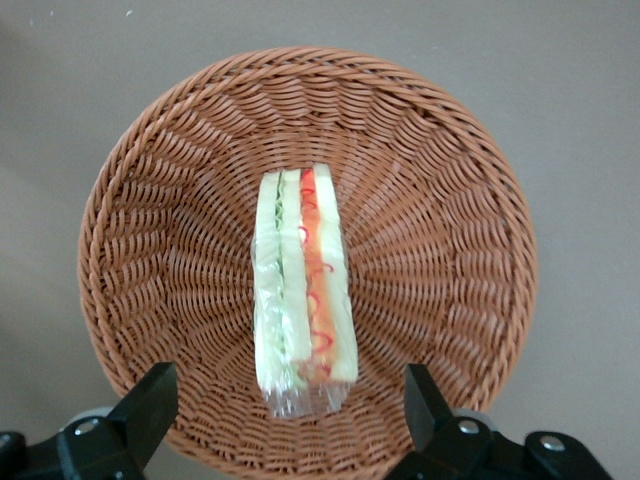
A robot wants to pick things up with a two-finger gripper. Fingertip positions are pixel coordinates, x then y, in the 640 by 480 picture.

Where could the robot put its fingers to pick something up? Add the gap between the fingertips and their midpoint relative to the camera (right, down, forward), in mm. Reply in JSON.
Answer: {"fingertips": [[229, 333], [378, 302]], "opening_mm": 81, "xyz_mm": [-11, 39, 206]}

